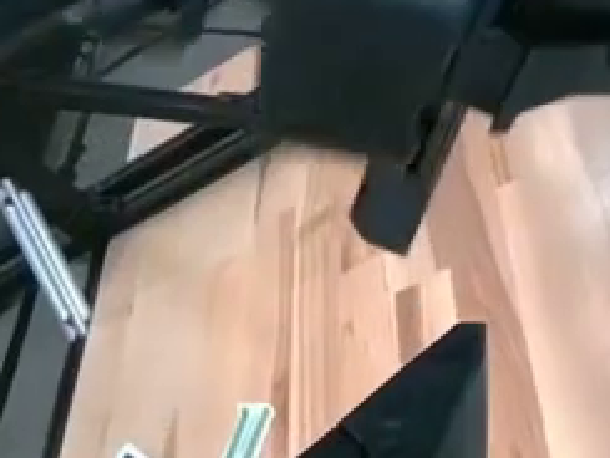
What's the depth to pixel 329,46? 0.147 meters
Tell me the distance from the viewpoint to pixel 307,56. 0.149 meters
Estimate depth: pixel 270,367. 0.597 meters
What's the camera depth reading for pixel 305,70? 0.151 meters
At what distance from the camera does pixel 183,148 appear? 0.827 meters
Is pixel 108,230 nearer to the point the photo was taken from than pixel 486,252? no
